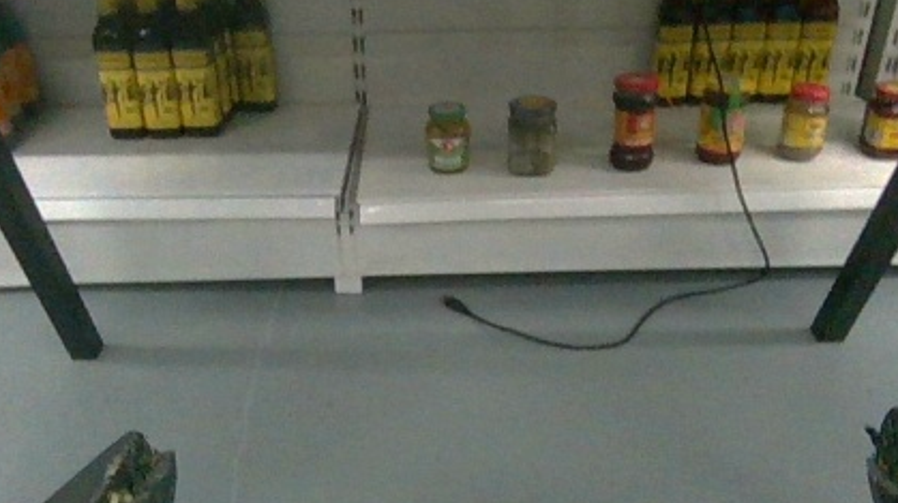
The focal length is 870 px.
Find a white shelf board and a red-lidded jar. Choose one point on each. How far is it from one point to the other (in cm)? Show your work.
White shelf board: at (277, 165), depth ≈ 134.7 cm
Red-lidded jar: at (635, 88), depth ≈ 124.5 cm
Gap across the image ≈ 54.3 cm
Depth gap = 134.7 - 124.5 = 10.2 cm
Straight-line distance = √(gap across the image² + depth gap²) = √(54.3² + 10.2²) = 55.2 cm
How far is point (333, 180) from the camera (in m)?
1.299
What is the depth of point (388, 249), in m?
1.294
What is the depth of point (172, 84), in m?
1.380
